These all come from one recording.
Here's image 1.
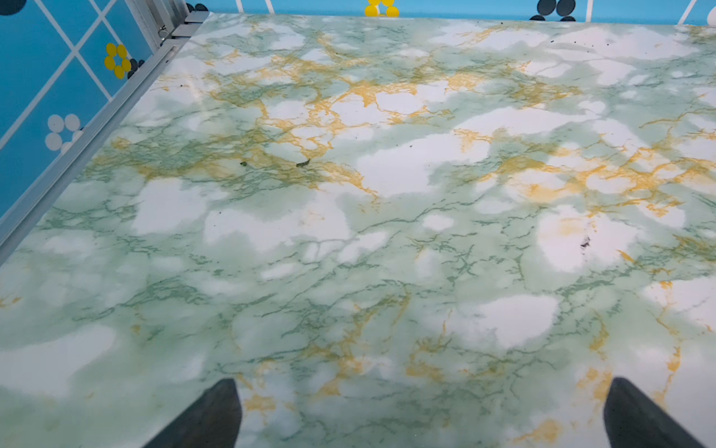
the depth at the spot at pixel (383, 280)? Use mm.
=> Roughly 203 millimeters
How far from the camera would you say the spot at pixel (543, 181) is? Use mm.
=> Roughly 223 millimeters
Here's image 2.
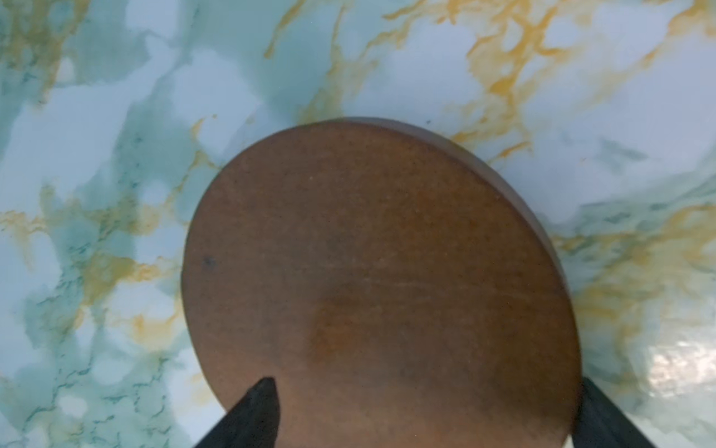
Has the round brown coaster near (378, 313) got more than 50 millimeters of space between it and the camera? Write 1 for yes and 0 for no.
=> 1
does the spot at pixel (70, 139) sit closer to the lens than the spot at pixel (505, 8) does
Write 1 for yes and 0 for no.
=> 0
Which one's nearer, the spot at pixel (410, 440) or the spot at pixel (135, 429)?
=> The spot at pixel (410, 440)
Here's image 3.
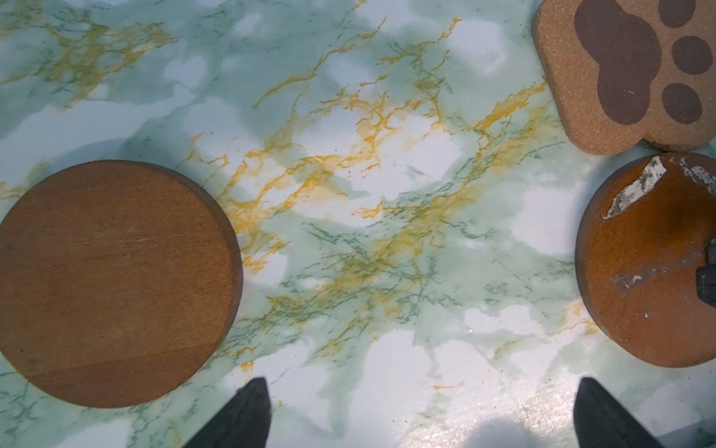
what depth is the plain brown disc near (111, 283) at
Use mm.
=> Roughly 203 millimeters
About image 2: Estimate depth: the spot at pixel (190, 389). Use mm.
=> Roughly 156 millimeters
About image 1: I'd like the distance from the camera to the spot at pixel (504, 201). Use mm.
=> Roughly 218 millimeters
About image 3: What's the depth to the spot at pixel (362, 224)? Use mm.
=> Roughly 199 millimeters
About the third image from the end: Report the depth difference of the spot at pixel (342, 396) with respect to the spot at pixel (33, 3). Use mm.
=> Roughly -153 millimeters
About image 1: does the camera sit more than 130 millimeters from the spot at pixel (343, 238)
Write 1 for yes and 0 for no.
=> 1
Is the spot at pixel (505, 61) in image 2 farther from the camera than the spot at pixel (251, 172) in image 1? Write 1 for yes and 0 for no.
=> 0
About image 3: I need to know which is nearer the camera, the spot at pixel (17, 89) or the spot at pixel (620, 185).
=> The spot at pixel (620, 185)
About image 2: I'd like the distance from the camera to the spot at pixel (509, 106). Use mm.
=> Roughly 78 millimeters
